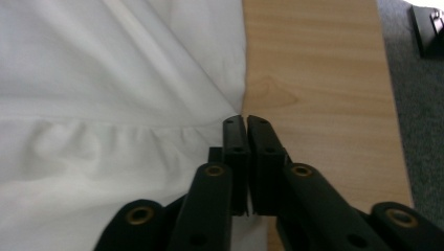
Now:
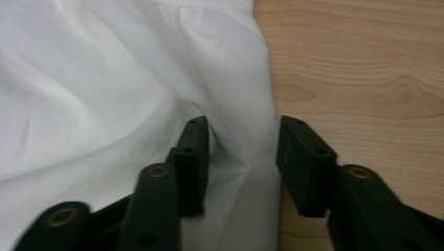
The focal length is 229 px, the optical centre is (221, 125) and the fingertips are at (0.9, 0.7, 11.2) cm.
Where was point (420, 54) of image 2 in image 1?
[281, 60]
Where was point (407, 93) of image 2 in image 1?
[267, 89]
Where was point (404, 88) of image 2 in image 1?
[265, 86]
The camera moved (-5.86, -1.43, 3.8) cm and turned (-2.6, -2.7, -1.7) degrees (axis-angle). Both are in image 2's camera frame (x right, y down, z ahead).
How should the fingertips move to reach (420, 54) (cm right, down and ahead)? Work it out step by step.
In image 1: (281, 60)
Lens distortion: small
Without the rotation = (281, 60) rotated by (2.6, 2.7, 1.7) degrees = (296, 50)
Disparity in x = 296 − 420 = -124 px
Pixels from centre = 296 − 221 = 75 px
Depth = (focal length × move right − pixels from centre × move ahead) / disparity = (229 × (-5.86) − 75 × 3.8) / (-124) = (-1341.94 − 285) / (-124) = -1626.94 / (-124) = 13.1 cm
Right of the camera = (x − centre x) × depth / focal length = (420 − 221) × 13.1 / 229 = 11.4 cm
Down from the camera = (y − centre y) × depth / focal length = (54 − 125) × 13.1 / 229 = -4.1 cm
Offset = (right, down, depth) − fingertips = (11.4, -4.1, 13.1) − (0.9, 0.7, 11.2) = (10.5, -4.8, 1.9) cm
Is that point where the fingertips would close? no
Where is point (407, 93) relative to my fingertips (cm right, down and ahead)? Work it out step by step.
In image 1: (267, 89)
Lens distortion: small
Without the rotation = (267, 89) rotated by (2.6, 2.7, 1.7) degrees = (280, 79)
Disparity in x = 280 − 407 = -127 px
Pixels from centre = 280 − 221 = 59 px
Depth = (focal length × move right − pixels from centre × move ahead) / disparity = (229 × (-5.86) − 59 × 3.8) / (-127) = (-1341.94 − 224.2) / (-127) = -1566.14 / (-127) = 12.3 cm
Right of the camera = (x − centre x) × depth / focal length = (407 − 221) × 12.3 / 229 = 10.0 cm
Down from the camera = (y − centre y) × depth / focal length = (93 − 125) × 12.3 / 229 = -1.7 cm
Offset = (right, down, depth) − fingertips = (10.0, -1.7, 12.3) − (0.9, 0.7, 11.2) = (9.1, -2.4, 1.1) cm
Is that point where the fingertips would close? no
